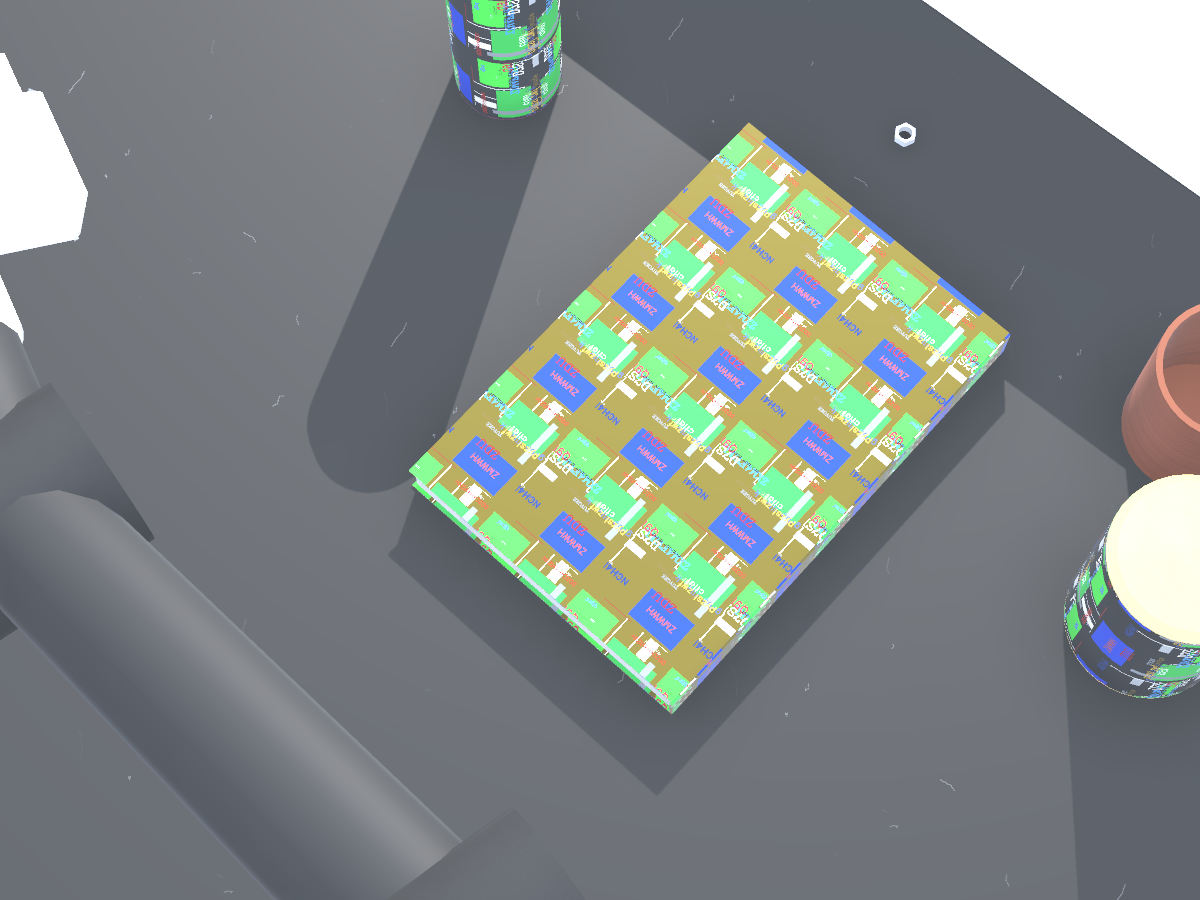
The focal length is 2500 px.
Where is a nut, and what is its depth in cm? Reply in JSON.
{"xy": [907, 129], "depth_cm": 122.4}
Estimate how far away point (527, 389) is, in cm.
116.0
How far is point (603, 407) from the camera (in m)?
1.157
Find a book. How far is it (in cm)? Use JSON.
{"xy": [709, 415], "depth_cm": 115.5}
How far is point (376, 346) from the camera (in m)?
1.191
